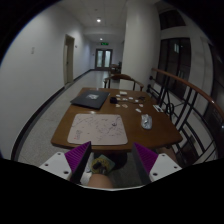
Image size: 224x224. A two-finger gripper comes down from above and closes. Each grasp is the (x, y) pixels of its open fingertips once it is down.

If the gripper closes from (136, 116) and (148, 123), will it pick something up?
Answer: No

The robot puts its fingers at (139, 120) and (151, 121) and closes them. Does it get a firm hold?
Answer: Yes

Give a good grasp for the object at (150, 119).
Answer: [[139, 119], [153, 123]]

